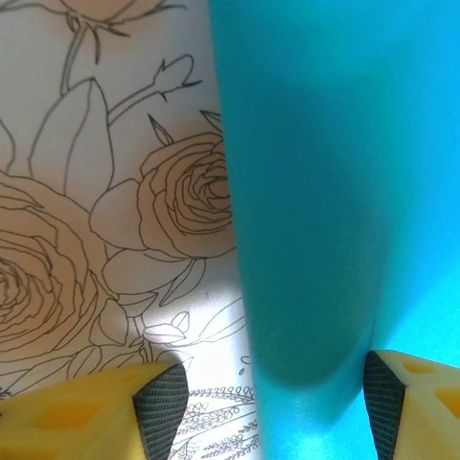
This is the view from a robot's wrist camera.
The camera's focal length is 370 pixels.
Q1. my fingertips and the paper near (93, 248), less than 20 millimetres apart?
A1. No.

